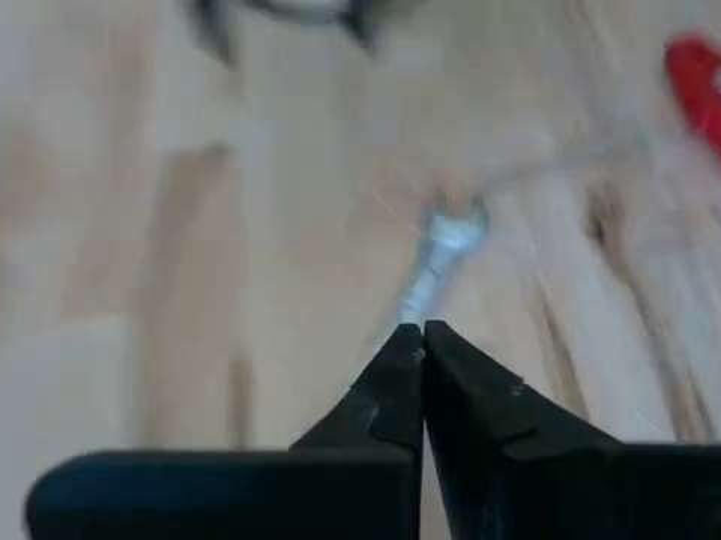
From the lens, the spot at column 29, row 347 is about 7.1 inches away.
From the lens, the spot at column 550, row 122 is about 7.9 inches away.
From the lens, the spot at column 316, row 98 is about 8.5 inches away.
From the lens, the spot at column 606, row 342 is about 6.4 inches away.
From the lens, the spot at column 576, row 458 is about 1.6 inches away.
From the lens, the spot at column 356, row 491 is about 1.4 inches away.
